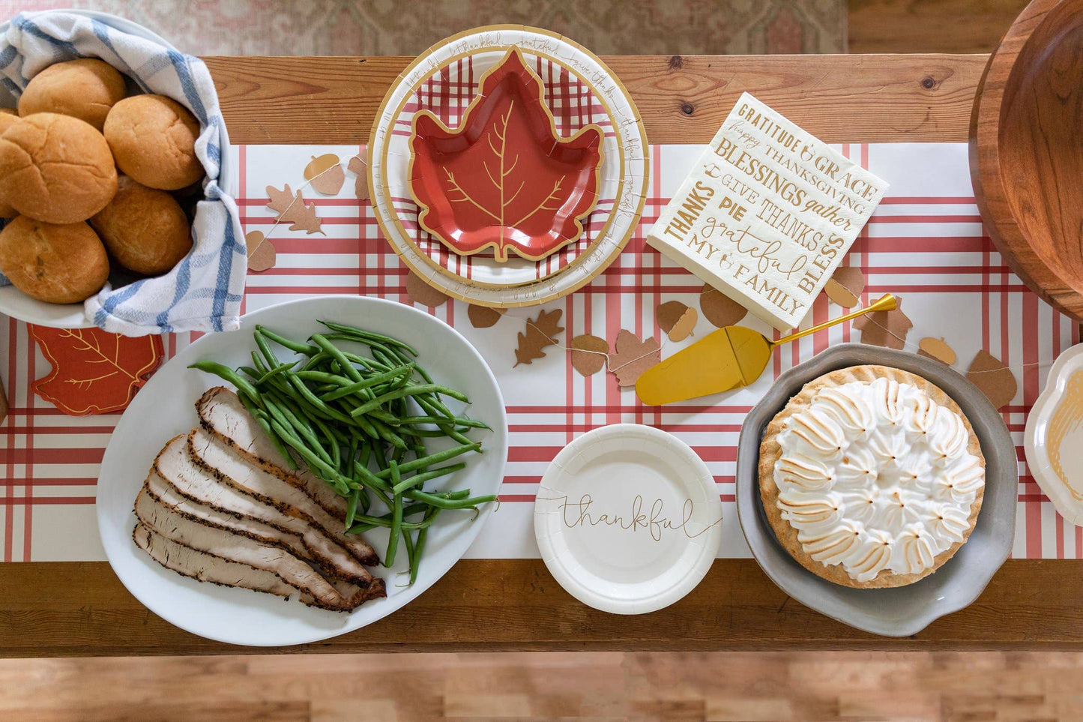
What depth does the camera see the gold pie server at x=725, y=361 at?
Somewhere near 87.3 centimeters.
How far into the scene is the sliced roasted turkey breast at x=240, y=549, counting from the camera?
Roughly 83.9 centimeters.
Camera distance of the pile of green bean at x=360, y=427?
The pile of green bean at x=360, y=427 sits about 84.0 centimeters away.
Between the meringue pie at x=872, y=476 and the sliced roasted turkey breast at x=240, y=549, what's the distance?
It's about 58.0 centimeters.
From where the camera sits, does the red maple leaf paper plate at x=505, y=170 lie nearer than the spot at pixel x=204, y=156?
no
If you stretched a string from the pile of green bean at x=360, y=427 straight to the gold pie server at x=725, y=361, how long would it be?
approx 36.1 centimeters
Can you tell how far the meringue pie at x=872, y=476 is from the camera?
Somewhere near 75.0 centimeters.
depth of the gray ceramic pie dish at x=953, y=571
Approximately 81.6 centimeters.
